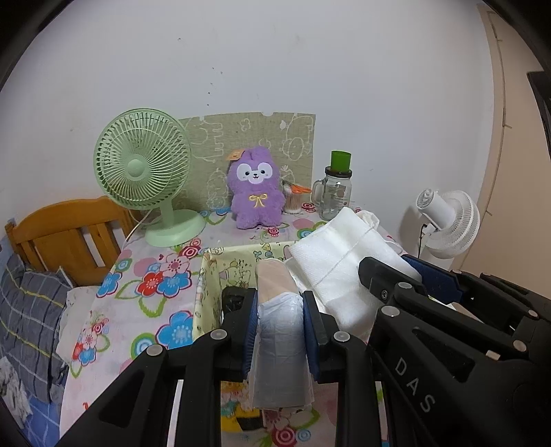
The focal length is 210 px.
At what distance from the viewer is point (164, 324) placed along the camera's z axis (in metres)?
0.284

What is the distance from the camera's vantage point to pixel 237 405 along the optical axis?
175 millimetres

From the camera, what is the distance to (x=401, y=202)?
2.468 ft

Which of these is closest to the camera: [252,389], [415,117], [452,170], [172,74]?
[252,389]

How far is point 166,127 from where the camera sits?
30.3 cm

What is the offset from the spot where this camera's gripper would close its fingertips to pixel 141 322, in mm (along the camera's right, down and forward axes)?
(-227, 102, 149)

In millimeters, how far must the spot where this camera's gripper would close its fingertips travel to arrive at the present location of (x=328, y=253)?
45

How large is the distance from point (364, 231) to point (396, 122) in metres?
0.683

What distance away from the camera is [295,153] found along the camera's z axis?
0.587 metres

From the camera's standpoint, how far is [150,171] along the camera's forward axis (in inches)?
12.85

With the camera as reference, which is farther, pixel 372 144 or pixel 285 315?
pixel 372 144

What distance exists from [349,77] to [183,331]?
747mm

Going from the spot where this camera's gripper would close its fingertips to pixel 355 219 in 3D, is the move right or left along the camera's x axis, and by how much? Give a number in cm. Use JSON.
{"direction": "right", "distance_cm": 5.9}

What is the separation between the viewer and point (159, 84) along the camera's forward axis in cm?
38.9

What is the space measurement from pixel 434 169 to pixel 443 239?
320 millimetres

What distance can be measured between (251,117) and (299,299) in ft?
1.801

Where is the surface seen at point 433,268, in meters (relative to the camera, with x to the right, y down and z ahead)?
(0.096, 0.018, 0.105)

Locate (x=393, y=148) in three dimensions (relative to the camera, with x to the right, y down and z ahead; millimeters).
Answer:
(411, -326, 621)

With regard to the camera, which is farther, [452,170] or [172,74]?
[452,170]

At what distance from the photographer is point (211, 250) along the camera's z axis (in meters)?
0.288

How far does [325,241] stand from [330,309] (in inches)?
1.87

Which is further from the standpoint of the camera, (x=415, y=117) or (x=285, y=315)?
(x=415, y=117)

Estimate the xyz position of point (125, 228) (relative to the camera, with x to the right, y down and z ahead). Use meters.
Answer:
(-0.490, -0.038, 0.553)

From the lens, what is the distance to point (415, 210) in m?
0.791

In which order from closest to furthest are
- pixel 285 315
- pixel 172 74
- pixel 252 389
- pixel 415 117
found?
1. pixel 252 389
2. pixel 285 315
3. pixel 172 74
4. pixel 415 117

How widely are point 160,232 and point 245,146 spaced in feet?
1.070

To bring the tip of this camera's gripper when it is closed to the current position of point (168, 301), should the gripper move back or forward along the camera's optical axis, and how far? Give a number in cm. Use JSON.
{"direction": "forward", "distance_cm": 19.5}
